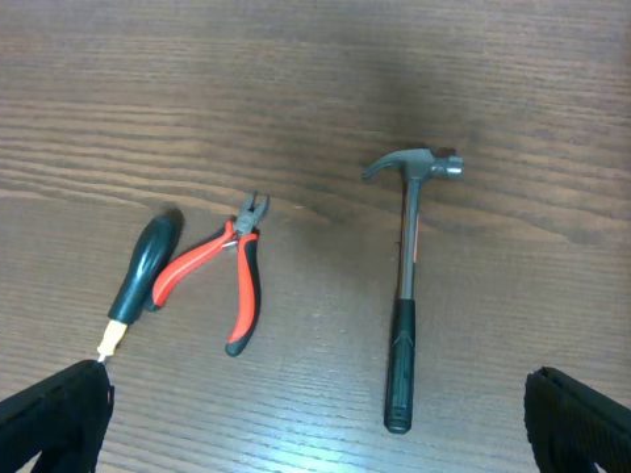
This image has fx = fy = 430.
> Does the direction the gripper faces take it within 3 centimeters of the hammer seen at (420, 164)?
no
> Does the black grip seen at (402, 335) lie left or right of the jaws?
right
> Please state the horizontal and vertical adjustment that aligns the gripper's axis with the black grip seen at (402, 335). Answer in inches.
2.1 inches to the right, 4.1 inches down
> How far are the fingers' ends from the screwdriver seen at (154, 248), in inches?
8.8 inches
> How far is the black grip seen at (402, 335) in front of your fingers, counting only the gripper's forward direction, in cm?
14.5 centimeters
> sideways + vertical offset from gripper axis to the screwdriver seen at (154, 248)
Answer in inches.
4.4 inches to the left, 2.4 inches down
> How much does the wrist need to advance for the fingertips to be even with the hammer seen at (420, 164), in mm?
211 millimeters
